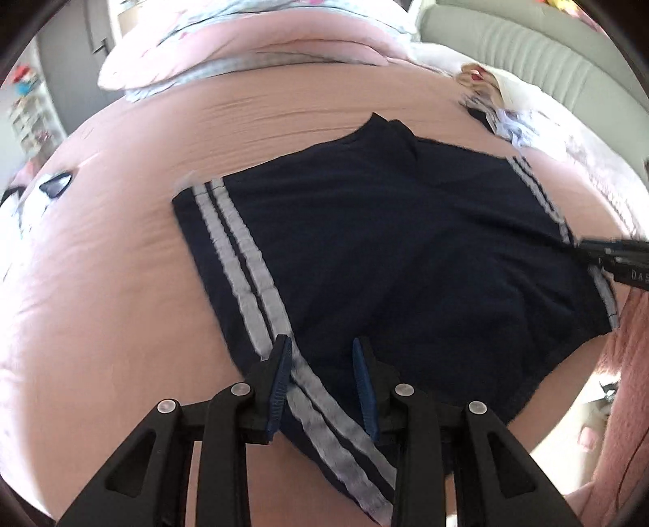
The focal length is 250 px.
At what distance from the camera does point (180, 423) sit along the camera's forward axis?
6.3 cm

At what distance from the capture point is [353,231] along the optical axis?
0.176 m

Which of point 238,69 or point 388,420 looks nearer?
point 388,420

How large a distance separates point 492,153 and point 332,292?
0.997 feet

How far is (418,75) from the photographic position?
461 mm

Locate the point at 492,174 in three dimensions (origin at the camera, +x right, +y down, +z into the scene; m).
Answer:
(0.202, -0.121, 0.225)

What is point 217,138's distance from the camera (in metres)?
0.266

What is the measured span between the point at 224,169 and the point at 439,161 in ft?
0.739

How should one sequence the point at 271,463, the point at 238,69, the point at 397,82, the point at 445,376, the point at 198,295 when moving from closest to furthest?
the point at 271,463, the point at 445,376, the point at 198,295, the point at 397,82, the point at 238,69

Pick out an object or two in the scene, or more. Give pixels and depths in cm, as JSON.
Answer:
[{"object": "navy shorts", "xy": [385, 243], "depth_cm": 17.0}, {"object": "pink bedsheet", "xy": [121, 283], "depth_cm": 16.1}]

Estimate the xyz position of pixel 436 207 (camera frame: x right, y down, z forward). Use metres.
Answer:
(0.097, -0.059, 0.189)

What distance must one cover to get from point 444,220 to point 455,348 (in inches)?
4.02

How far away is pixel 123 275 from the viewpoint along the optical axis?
0.540ft

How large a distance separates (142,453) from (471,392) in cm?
16.4

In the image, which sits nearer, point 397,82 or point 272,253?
point 272,253

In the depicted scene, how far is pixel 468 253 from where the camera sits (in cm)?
16.5

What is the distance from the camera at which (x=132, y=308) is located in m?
0.149

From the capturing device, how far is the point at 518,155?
26.2 cm
